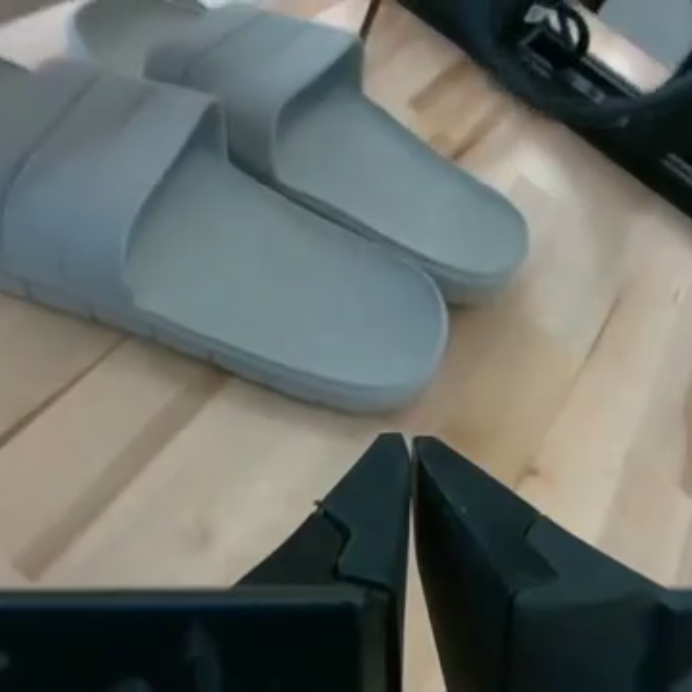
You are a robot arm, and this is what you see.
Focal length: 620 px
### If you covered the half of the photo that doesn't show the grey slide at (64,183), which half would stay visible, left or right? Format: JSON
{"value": "left"}

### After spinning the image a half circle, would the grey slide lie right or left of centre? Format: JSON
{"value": "right"}

